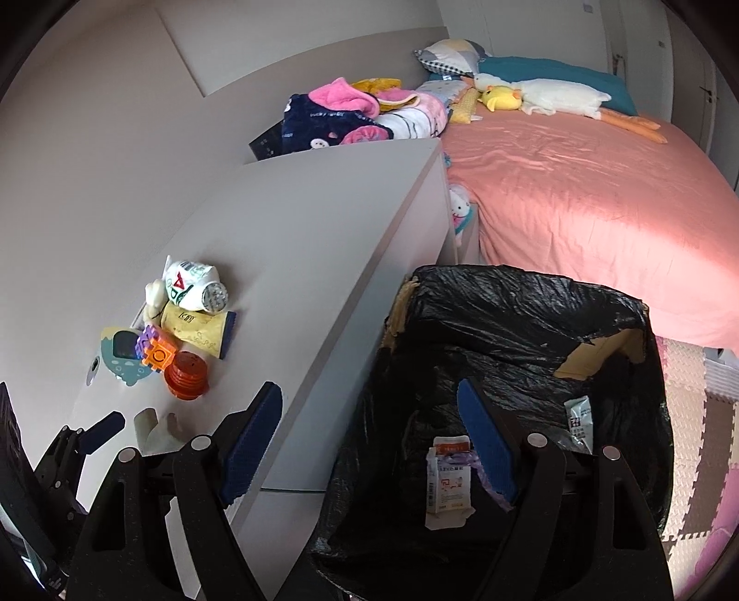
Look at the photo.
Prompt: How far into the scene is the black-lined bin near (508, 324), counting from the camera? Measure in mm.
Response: ~349 millimeters

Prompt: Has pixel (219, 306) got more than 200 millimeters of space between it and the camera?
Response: yes

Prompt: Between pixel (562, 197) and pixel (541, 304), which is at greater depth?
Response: pixel (562, 197)

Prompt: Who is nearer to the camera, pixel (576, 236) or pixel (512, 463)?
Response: pixel (512, 463)

